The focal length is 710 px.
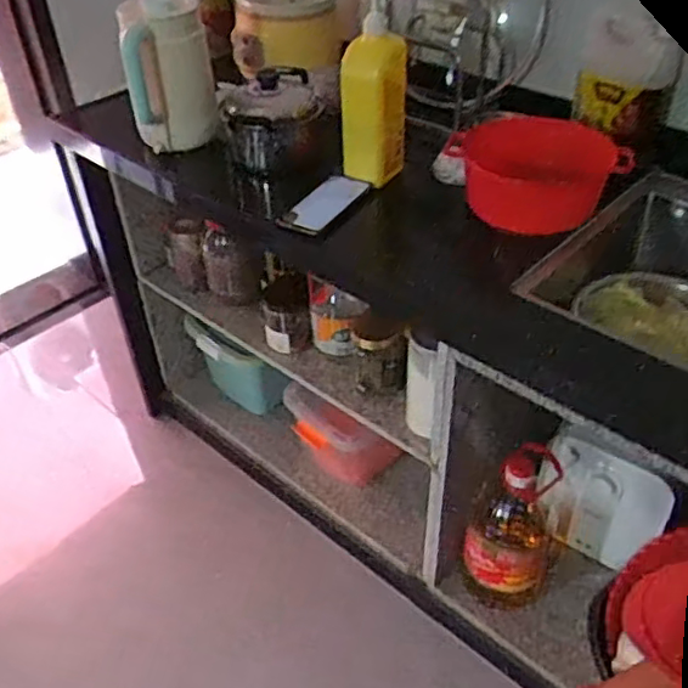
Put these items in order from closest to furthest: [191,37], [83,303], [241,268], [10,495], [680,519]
1. [191,37]
2. [680,519]
3. [241,268]
4. [10,495]
5. [83,303]

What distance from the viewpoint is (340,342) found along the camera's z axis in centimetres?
131.3

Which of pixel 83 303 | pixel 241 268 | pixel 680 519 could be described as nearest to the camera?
pixel 680 519

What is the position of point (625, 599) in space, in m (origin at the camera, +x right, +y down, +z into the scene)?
(0.488, 0.444, 1.233)

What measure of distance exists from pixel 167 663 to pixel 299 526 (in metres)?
0.37

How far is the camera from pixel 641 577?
1.23 metres

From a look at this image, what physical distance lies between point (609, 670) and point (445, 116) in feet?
3.37

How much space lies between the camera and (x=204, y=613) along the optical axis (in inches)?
57.59

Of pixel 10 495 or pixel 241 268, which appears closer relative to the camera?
pixel 241 268

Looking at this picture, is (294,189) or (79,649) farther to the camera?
(79,649)

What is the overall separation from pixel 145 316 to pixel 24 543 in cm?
75.5

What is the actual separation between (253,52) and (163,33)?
0.22 meters

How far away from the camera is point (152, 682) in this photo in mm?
1355

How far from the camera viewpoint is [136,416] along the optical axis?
1.72 meters

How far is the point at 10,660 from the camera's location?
1.46 metres

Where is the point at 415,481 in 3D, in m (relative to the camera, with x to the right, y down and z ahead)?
(0.159, 0.309, 1.591)

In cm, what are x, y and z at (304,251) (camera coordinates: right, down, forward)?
(-6.5, -15.4, 117.4)

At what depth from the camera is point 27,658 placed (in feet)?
4.73

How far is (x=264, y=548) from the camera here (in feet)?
5.05

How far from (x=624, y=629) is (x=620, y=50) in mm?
985

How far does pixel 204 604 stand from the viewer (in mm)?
1473

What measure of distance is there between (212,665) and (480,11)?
1.32 metres
